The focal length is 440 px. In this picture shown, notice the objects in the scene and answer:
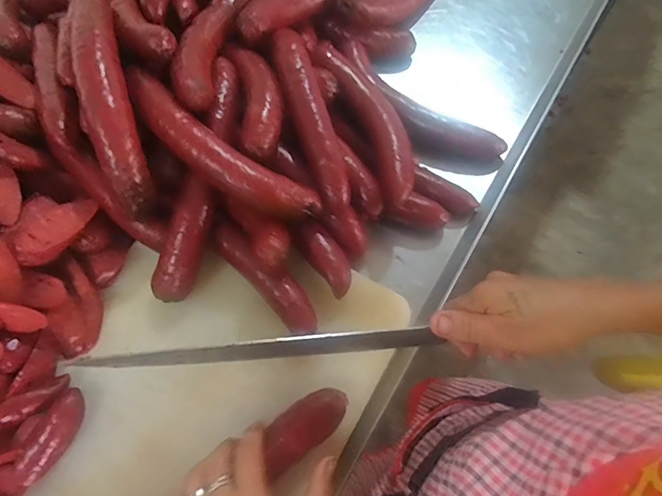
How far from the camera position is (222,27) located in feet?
1.569

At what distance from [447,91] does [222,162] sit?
0.438 m

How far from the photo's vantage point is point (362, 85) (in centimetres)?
50.6

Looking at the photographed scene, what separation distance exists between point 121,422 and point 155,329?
0.089 metres

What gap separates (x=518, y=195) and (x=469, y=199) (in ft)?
3.523

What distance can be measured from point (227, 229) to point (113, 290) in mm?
137

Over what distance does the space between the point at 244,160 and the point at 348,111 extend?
6.57 inches

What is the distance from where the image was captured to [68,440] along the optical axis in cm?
39.0

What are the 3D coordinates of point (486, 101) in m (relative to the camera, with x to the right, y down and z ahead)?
(0.228, -0.216, 0.656)

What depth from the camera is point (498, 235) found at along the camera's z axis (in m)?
1.397

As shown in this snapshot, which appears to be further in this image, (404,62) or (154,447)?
(404,62)

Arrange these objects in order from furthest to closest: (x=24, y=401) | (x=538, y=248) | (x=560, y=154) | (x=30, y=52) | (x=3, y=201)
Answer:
(x=560, y=154), (x=538, y=248), (x=30, y=52), (x=3, y=201), (x=24, y=401)

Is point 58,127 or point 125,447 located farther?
point 58,127

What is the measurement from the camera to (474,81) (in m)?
0.647

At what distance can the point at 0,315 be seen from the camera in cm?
38.3

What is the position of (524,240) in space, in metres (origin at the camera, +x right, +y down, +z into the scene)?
(0.604, -0.024, 1.394)

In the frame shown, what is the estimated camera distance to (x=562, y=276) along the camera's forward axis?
1372mm

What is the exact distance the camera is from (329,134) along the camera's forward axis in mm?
431

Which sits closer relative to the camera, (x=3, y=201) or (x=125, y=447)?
(x=125, y=447)

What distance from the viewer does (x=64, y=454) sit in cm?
38.9

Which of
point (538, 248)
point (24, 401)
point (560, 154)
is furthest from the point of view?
point (560, 154)

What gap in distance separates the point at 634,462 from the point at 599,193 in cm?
158.8

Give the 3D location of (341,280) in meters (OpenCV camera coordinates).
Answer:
(0.010, 0.032, 0.426)
